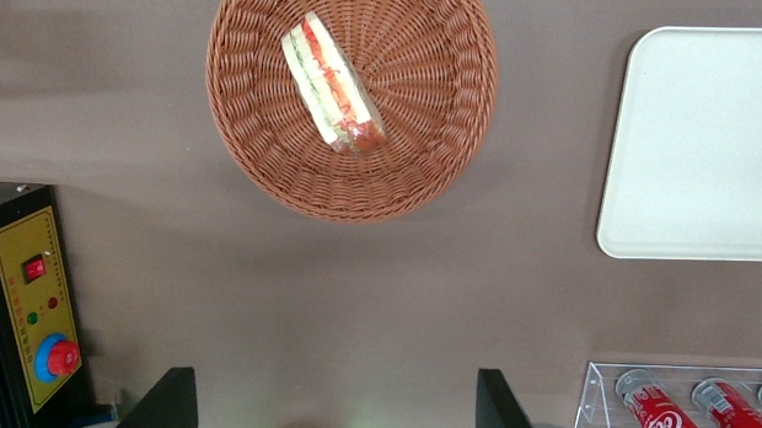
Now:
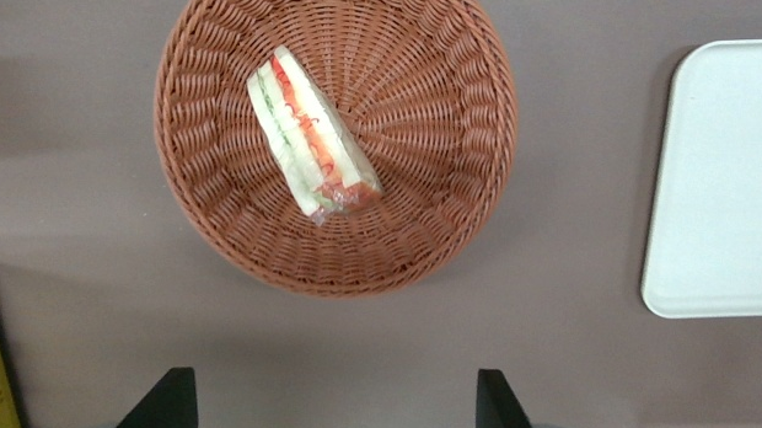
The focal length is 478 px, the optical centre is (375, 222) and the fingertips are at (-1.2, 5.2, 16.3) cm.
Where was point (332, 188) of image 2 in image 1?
[349, 123]
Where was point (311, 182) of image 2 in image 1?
[332, 118]
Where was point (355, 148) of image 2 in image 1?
[367, 98]
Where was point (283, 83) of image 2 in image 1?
[311, 41]
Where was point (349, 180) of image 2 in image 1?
[362, 118]
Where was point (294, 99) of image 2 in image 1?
[320, 54]
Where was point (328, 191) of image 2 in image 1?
[346, 125]
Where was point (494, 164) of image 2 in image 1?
[477, 117]
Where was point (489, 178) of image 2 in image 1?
[473, 129]
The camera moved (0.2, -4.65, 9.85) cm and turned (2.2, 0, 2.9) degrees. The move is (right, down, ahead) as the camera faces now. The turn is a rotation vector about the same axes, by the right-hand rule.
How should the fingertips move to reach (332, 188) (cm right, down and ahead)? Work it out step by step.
Same point in image 1: (349, 123)
Lens distortion: small
Without the rotation = (349, 123) rotated by (-2.2, 0, -2.9) degrees = (345, 143)
Shift in y = 143 − 188 = -45 px
Pixels from centre = 143 − 222 = -79 px
Depth = (focal length × move down − pixels from centre × move ahead) ÷ shift = (478 × (-4.65) − (-79) × 9.85) ÷ (-45) = (-2222.7 − (-778.15)) ÷ (-45) = -1444.55 ÷ (-45) = 32.1 cm
Right of the camera = (x − centre x) × depth ÷ focal length = (332 − 375) × 32.1 ÷ 478 = -2.9 cm
Down from the camera = (y − centre y) × depth ÷ focal length = (188 − 222) × 32.1 ÷ 478 = -2.3 cm
Offset = (right, down, depth) − fingertips = (-2.9, -2.3, 32.1) − (-1.2, 5.2, 16.3) = (-1.7, -7.5, 15.8) cm
Between the fingers? no
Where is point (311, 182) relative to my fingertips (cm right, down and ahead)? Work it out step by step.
Same point in image 1: (332, 118)
Lens distortion: small
Without the rotation = (332, 118) rotated by (-2.2, 0, -2.9) degrees = (328, 139)
Shift in y = 139 − 182 = -43 px
Pixels from centre = 139 − 222 = -83 px
Depth = (focal length × move down − pixels from centre × move ahead) ÷ shift = (478 × (-4.65) − (-83) × 9.85) ÷ (-43) = (-2222.7 − (-817.55)) ÷ (-43) = -1405.15 ÷ (-43) = 32.7 cm
Right of the camera = (x − centre x) × depth ÷ focal length = (311 − 375) × 32.7 ÷ 478 = -4.4 cm
Down from the camera = (y − centre y) × depth ÷ focal length = (182 − 222) × 32.7 ÷ 478 = -2.7 cm
Offset = (right, down, depth) − fingertips = (-4.4, -2.7, 32.7) − (-1.2, 5.2, 16.3) = (-3.2, -7.9, 16.4) cm
Between the fingers? no
